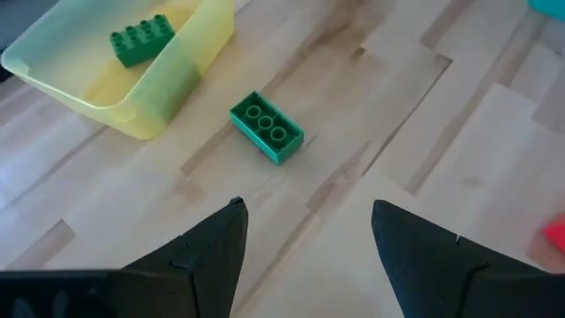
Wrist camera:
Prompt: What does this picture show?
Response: A robot gripper's two black fingers reach over a light wooden surface with toy building bricks and a translucent yellow container on it.

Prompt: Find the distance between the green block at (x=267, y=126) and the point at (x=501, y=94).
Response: 231mm

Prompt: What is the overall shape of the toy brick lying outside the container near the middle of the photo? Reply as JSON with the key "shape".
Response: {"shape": "rectangular"}

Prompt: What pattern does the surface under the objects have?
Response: It has a wood-grain pattern of light and darker strips.

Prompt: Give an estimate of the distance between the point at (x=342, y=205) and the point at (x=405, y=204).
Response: 52mm

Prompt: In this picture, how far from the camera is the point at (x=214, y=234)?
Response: 74mm

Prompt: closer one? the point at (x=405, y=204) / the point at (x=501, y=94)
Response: The point at (x=405, y=204)

